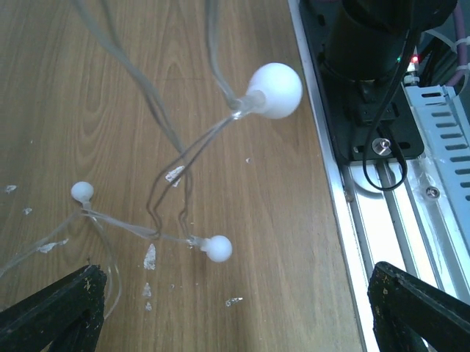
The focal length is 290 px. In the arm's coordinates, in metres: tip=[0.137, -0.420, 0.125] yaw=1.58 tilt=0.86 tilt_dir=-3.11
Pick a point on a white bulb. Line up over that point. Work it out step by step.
White bulb: at (217, 247)
Spot straight below the gripper: (239, 294)
Gap right in the image ~ -0.015 m
Gap up in the image ~ 0.031 m
Image right, in the arm's axes = (cos(yaw), sin(yaw)) = (cos(1.58), sin(1.58)) = (-0.009, 1.000)
Image up, in the arm's axes = (-sin(yaw), cos(yaw)) = (-1.000, -0.009)
Move = gap right * image right + gap up * image up = -0.015 * (-0.009, 1.000) + 0.031 * (-1.000, -0.009) = (-0.031, -0.015) m
Goal = tip + move = (0.137, -0.420) + (-0.031, -0.015) = (0.106, -0.435) m
Distance to move = sqrt((-0.031)**2 + (-0.015)**2) = 0.034 m
Already lined up (within 0.02 m)? 0.034 >= 0.02, so no
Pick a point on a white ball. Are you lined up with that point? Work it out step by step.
White ball: at (82, 191)
Spot straight below the gripper: (239, 294)
Gap right in the image ~ -0.124 m
Gap up in the image ~ 0.077 m
Image right, in the arm's axes = (cos(yaw), sin(yaw)) = (cos(1.58), sin(1.58)) = (-0.009, 1.000)
Image up, in the arm's axes = (-sin(yaw), cos(yaw)) = (-1.000, -0.009)
Move = gap right * image right + gap up * image up = -0.124 * (-0.009, 1.000) + 0.077 * (-1.000, -0.009) = (-0.076, -0.125) m
Goal = tip + move = (0.137, -0.420) + (-0.076, -0.125) = (0.061, -0.545) m
Distance to move = sqrt((-0.076)**2 + (-0.125)**2) = 0.146 m
Lined up (within 0.02 m)? 0.146 >= 0.02, so no
